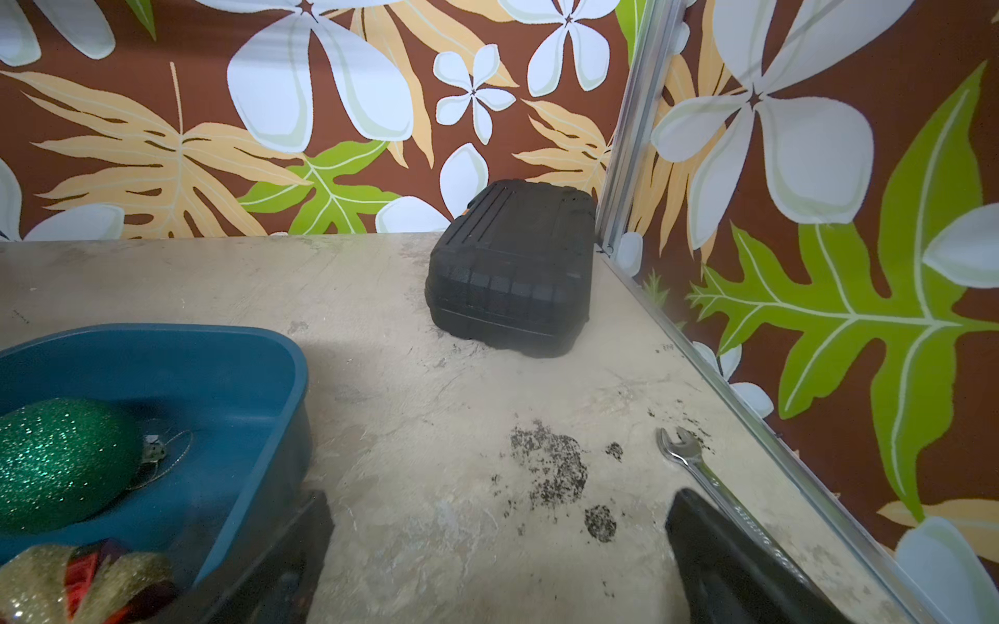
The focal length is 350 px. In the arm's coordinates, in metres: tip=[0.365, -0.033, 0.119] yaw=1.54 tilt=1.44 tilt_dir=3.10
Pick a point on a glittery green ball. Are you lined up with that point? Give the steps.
Glittery green ball: at (81, 445)
Going straight down, the gripper lands: below the image
Offset right in the image ≈ -0.197 m
Offset up in the image ≈ 0.053 m
Image right, in the arm's axes = (cos(yaw), sin(yaw)) = (cos(1.54), sin(1.54)) = (0.031, 1.000)
Image up, in the arm's axes = (-sin(yaw), cos(yaw)) = (-1.000, 0.031)
Move = offset right × image right + offset up × image up = -0.197 × (0.031, 1.000) + 0.053 × (-1.000, 0.031) = (-0.059, -0.195) m
New position = tip + move = (0.365, -0.033) + (-0.059, -0.195) = (0.306, -0.228) m
Distance to move = √((-0.059)² + (-0.195)²) = 0.204 m
Lined up (within 0.02 m)? 0.204 ≥ 0.02, so no
